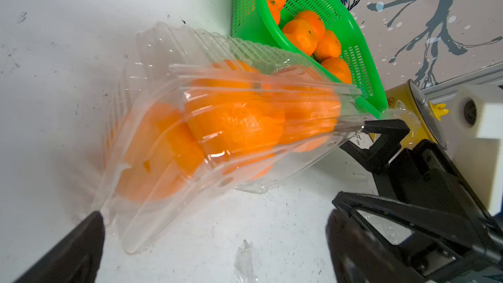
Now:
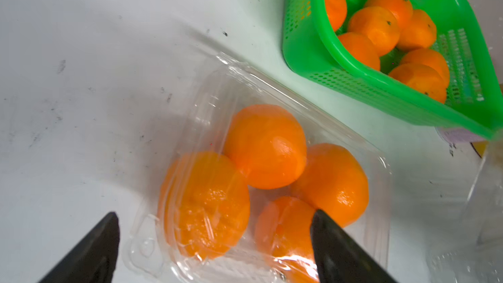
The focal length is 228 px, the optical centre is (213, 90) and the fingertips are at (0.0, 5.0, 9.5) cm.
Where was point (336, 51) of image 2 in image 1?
[276, 32]
